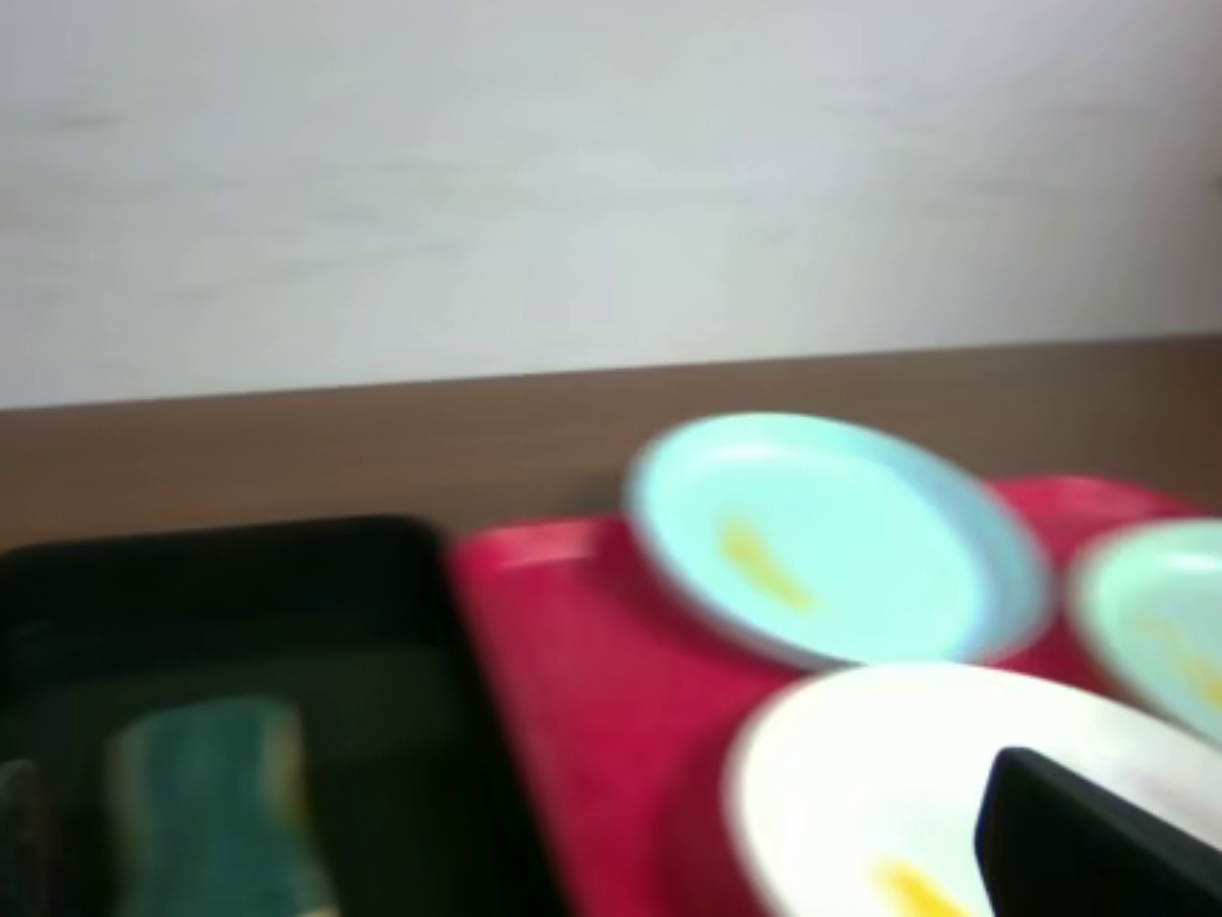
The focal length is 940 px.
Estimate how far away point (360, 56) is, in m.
0.553
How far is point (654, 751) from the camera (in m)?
0.347
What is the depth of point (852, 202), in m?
0.689
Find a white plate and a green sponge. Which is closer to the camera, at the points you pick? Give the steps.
White plate: at (864, 751), depth ≈ 34.1 cm
Green sponge: at (225, 915), depth ≈ 24.8 cm
Compare the depths: 24.8 < 34.1
Closer to the camera: green sponge
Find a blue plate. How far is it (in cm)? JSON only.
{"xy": [841, 547], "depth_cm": 46.3}
